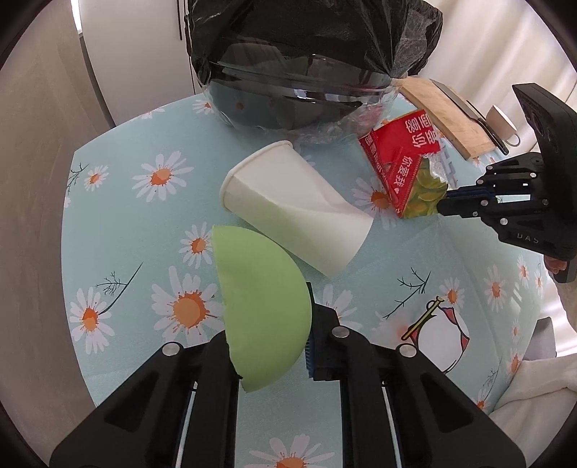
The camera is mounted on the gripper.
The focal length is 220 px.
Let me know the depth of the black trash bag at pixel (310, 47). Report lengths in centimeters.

10.6

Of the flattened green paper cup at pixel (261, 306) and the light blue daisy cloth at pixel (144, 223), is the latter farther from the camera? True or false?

True

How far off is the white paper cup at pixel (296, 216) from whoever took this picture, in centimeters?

12.8

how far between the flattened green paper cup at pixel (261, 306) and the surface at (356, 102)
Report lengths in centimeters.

18.0

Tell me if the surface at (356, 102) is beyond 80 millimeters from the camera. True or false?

True

